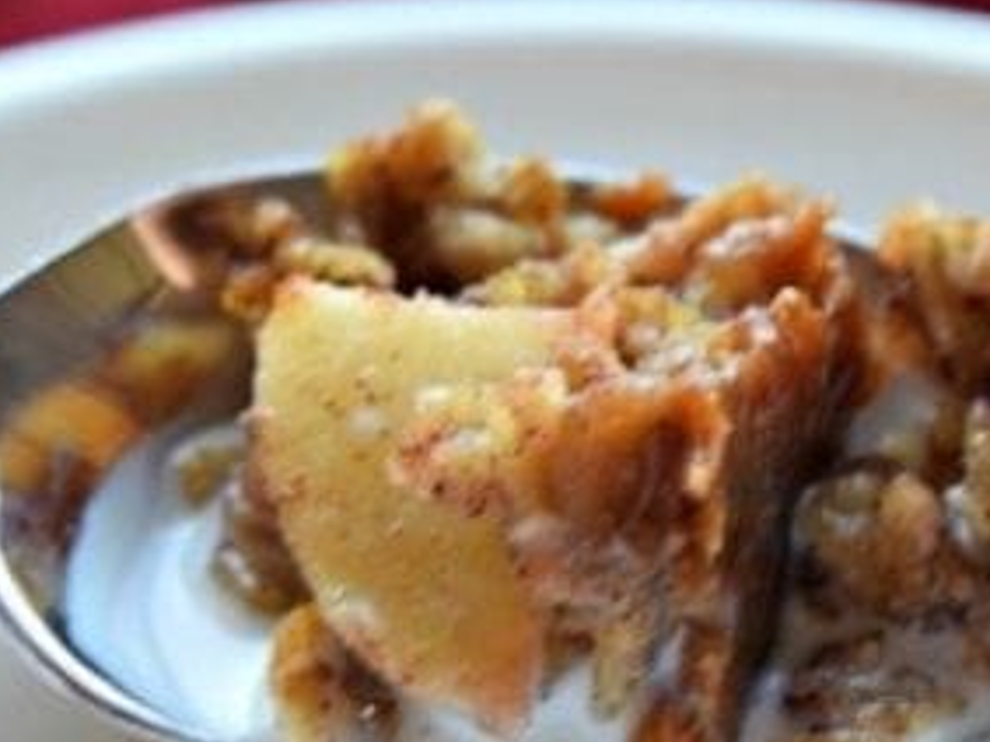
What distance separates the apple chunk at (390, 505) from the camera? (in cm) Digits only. 26.9
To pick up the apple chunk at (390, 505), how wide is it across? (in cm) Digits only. 1.4
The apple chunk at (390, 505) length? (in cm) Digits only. 2.0
